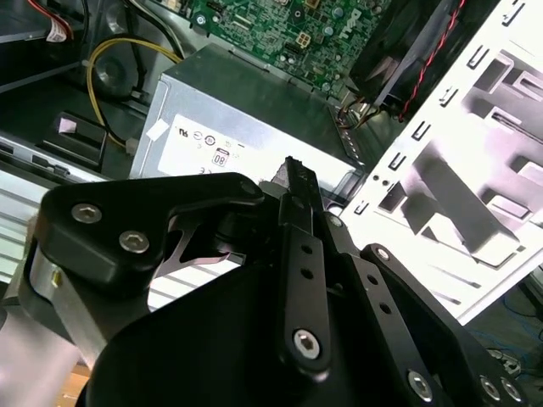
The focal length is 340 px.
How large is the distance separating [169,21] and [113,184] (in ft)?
0.915

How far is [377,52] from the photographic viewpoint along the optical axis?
0.243 metres

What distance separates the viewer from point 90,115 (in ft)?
0.991

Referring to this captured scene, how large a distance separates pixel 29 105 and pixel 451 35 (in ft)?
0.976

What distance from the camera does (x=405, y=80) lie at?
0.189m

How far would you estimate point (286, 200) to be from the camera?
125 millimetres

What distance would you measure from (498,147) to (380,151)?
0.204 meters

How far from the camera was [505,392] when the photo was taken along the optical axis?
0.255ft

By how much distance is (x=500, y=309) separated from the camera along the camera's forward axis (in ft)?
5.369

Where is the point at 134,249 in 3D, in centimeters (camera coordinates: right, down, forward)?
(-3.0, 1.1, 7.4)

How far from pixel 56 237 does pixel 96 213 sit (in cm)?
1.0

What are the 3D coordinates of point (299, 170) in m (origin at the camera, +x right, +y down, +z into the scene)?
(0.013, -0.014, 0.154)

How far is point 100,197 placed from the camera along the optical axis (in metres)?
0.083

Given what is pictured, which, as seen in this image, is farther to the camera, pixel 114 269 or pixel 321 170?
pixel 321 170

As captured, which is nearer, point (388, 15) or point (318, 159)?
point (318, 159)

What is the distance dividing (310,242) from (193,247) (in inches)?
1.48

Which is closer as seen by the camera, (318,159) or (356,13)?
(318,159)

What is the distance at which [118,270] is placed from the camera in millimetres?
70

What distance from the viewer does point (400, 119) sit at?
20.3 centimetres

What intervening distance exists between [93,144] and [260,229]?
162 mm

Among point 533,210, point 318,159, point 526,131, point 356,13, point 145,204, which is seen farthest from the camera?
point 533,210

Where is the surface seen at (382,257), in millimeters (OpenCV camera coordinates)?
(40, 20, 119)

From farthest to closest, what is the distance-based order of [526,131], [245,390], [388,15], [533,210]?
[533,210]
[526,131]
[388,15]
[245,390]
